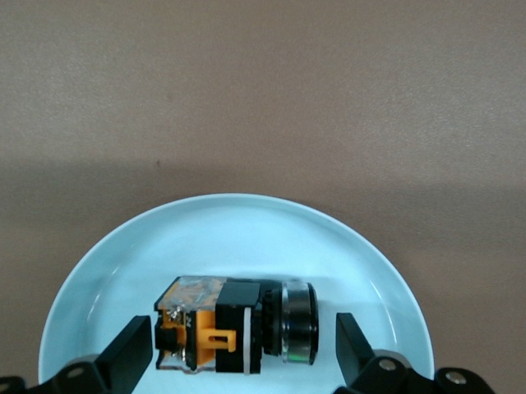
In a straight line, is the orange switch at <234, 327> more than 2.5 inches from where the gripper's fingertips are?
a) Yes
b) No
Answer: b)
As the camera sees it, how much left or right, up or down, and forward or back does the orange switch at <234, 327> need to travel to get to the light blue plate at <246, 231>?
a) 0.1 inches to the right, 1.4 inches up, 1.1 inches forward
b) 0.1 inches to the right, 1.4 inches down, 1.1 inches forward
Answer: a)
